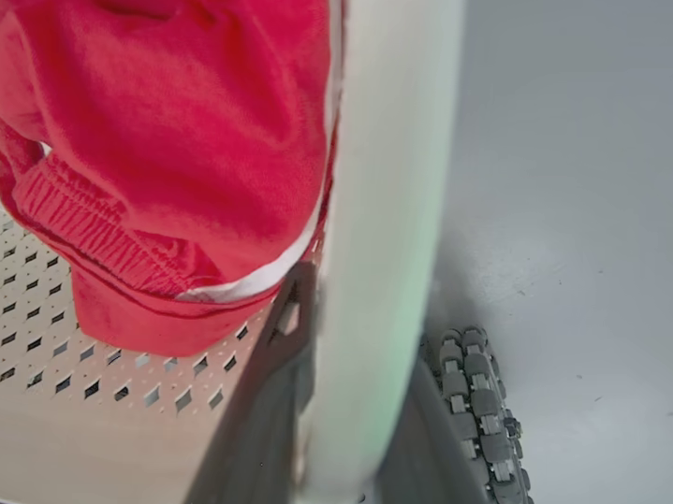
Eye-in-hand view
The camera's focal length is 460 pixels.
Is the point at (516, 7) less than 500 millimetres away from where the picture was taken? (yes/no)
yes
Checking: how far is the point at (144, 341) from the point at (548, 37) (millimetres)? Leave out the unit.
380
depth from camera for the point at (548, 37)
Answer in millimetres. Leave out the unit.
377
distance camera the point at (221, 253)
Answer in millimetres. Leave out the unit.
163
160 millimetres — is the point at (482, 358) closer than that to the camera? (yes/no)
no
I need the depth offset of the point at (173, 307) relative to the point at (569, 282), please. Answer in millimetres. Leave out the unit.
-263
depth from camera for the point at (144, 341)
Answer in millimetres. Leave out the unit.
194
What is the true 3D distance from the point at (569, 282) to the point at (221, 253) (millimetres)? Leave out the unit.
385
